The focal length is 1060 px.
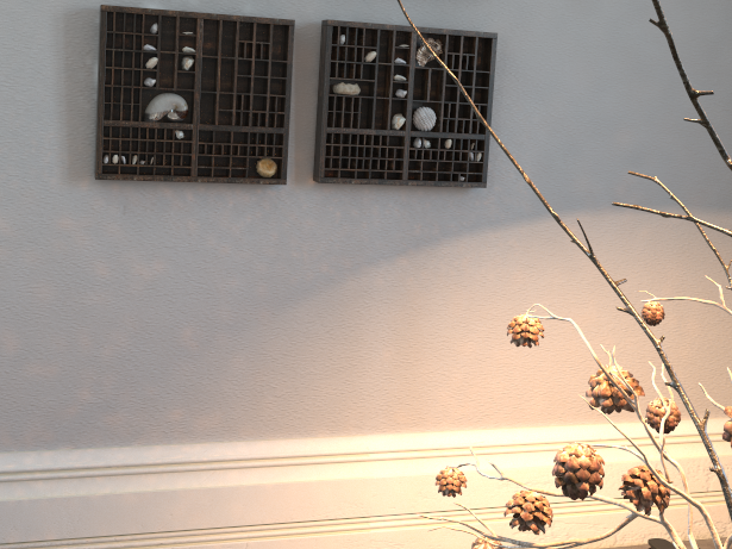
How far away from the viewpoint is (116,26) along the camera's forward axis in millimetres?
2519

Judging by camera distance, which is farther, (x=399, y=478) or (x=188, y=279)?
(x=399, y=478)

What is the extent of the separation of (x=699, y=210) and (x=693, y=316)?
1.04 ft

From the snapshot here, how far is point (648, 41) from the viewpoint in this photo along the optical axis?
2970mm

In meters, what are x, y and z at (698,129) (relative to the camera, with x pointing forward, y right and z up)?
(3.06, 0.98, 0.43)

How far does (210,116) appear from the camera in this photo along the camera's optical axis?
2.63 meters

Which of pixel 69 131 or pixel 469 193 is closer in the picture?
pixel 69 131

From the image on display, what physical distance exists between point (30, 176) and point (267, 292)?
2.14 ft

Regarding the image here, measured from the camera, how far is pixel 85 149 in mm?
2565

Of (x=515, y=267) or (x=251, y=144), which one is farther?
(x=515, y=267)

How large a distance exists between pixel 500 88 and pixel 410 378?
2.72 feet

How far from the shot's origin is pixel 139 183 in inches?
103

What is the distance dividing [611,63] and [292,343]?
1190mm

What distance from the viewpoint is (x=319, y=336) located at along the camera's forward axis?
2.81m

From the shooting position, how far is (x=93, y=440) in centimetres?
268

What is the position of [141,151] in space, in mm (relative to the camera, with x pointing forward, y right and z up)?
(2553, -545, 297)

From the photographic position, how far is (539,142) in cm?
292

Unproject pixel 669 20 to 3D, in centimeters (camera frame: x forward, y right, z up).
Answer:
(298, 87, 73)

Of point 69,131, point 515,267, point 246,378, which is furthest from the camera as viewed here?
point 515,267

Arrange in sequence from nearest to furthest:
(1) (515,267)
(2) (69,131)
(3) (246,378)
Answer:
(2) (69,131)
(3) (246,378)
(1) (515,267)

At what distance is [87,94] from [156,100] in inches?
6.6

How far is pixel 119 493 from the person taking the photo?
2672mm

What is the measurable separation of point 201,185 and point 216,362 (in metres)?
0.46
